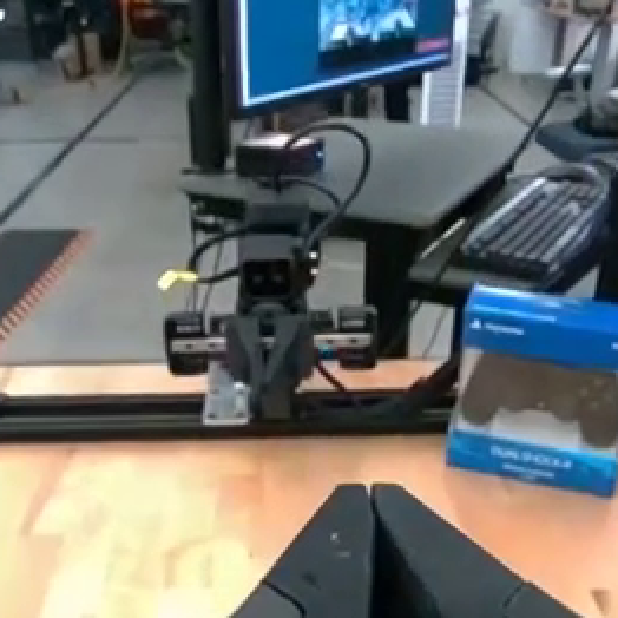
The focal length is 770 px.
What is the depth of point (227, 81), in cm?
105.9
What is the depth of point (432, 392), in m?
0.87
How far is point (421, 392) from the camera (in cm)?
87.5
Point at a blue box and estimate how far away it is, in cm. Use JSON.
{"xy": [555, 347], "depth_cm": 72.3}
